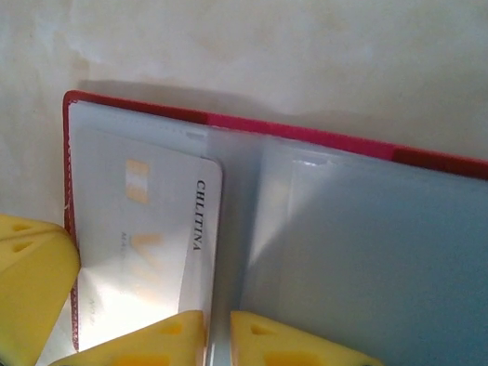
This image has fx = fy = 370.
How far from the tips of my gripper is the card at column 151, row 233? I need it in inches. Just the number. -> 1.3
